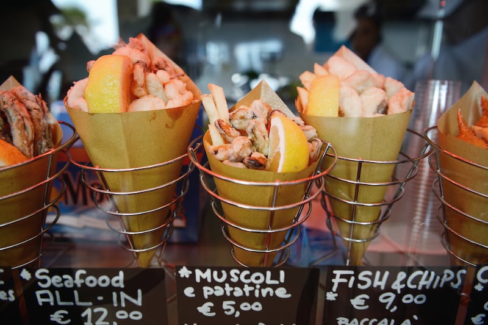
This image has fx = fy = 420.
The french fry located at (219, 101) measures 1.2 centimetres across.
Tip to tip, the paper cone located at (139, 152) measures about 23.4 centimetres.
The breadth of the lemon wedge located at (109, 85) is about 4.0 centimetres.
The depth of the paper cone located at (139, 152) is 41.9 centimetres.
